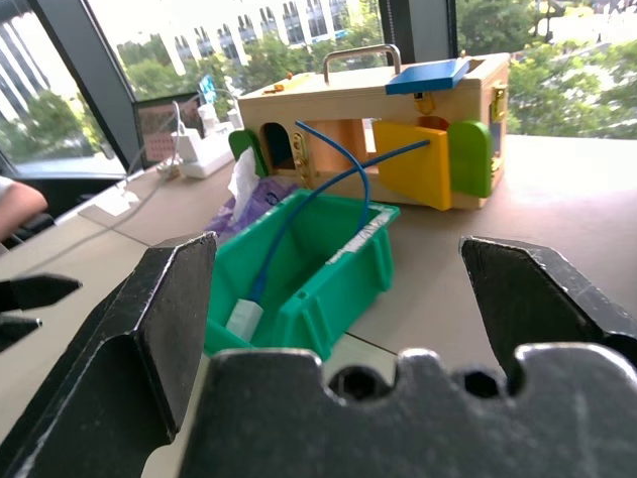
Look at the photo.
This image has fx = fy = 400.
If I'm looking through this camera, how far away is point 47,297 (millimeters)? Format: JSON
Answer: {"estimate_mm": 313}
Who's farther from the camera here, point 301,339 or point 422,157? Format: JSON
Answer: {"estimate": "point 422,157"}
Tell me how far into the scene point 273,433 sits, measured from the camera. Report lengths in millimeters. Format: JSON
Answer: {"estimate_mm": 43}
